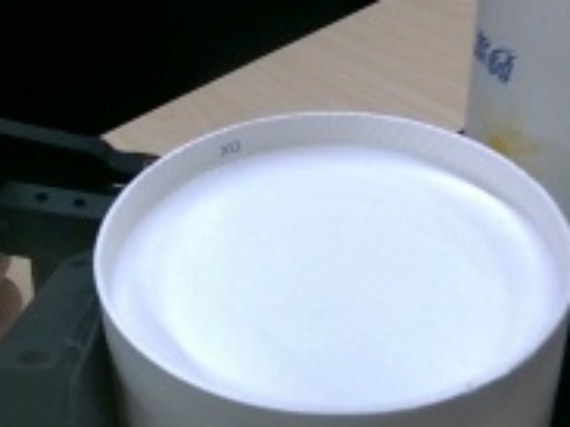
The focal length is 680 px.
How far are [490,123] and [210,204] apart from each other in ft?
0.212

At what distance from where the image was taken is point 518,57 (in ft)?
0.378

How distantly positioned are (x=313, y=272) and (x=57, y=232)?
121 mm

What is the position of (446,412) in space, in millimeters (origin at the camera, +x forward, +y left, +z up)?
(61, -15, -18)

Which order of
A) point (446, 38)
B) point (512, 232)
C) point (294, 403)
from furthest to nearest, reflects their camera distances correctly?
1. point (446, 38)
2. point (512, 232)
3. point (294, 403)

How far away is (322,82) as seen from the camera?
1.599 ft

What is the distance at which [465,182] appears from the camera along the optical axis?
0.087m

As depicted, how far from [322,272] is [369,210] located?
13mm

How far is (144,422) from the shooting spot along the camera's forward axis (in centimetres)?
6.9

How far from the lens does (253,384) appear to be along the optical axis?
6.4 cm

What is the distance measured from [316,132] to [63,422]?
0.049 meters

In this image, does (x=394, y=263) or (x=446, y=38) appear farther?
(x=446, y=38)

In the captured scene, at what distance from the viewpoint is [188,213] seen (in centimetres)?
8.3

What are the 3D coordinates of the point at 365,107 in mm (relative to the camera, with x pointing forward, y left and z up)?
(448, -52, 69)

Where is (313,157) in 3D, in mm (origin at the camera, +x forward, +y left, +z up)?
(91, -4, 7)

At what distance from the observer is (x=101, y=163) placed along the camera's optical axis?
0.627 ft

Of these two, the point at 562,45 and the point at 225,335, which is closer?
the point at 225,335

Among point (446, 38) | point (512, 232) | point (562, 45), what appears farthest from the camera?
point (446, 38)

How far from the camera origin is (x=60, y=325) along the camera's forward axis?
7.4 centimetres

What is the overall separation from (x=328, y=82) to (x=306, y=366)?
17.07 inches

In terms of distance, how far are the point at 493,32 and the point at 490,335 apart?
2.72 inches

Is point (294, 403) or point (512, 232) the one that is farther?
point (512, 232)

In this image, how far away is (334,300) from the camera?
0.073 meters
